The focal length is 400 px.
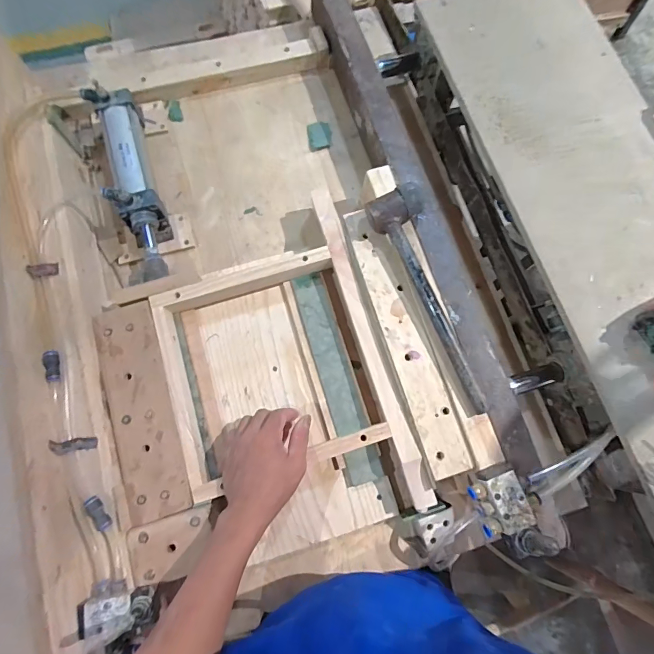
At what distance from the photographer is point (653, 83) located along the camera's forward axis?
1768 mm

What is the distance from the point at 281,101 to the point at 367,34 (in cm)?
22.9

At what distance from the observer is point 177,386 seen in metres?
0.542

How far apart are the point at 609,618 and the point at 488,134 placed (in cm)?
126.7

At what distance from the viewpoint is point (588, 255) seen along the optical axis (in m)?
0.544

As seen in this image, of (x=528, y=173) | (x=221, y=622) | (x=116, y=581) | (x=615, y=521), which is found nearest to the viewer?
(x=221, y=622)

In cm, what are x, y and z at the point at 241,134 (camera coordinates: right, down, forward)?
(-15.3, -34.4, 71.1)

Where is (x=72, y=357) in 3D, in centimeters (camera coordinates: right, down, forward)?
(-33.1, 4.0, 51.5)

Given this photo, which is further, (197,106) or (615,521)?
(615,521)

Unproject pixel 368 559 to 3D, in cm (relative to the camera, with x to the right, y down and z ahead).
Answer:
(5.8, 32.6, 55.6)

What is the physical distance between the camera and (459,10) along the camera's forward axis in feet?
2.046

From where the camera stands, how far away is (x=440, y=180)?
701 millimetres

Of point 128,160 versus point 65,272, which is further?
point 128,160

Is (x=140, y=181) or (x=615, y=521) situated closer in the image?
(x=140, y=181)

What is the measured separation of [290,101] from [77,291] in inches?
19.49

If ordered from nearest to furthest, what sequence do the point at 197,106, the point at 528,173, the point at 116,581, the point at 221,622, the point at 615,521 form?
the point at 221,622 → the point at 116,581 → the point at 528,173 → the point at 197,106 → the point at 615,521

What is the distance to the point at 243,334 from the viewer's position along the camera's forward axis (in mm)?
612

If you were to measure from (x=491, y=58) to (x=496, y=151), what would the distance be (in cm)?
15.7

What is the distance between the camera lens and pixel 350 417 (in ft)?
1.889

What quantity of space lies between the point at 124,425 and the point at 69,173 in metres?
0.405

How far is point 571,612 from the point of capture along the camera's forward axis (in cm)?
128.7

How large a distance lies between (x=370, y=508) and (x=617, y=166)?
60.8 centimetres

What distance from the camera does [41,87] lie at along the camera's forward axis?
673 mm
